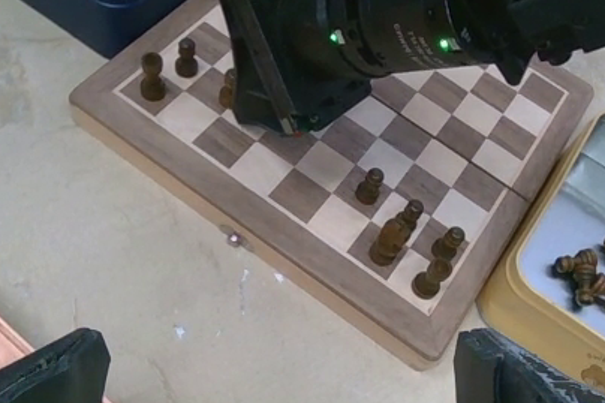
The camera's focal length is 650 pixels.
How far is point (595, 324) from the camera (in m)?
0.445
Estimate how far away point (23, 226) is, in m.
0.392
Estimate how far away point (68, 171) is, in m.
0.415
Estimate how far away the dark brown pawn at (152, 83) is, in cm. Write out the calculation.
Actual size ≈ 3.2 cm
Opposite edges: (152, 53), (152, 101)
Size in the image = 101 - 53 = 48 px
Distance = focal length * actual size / size in the image = 650 * 3.2 / 48 = 43.3 cm
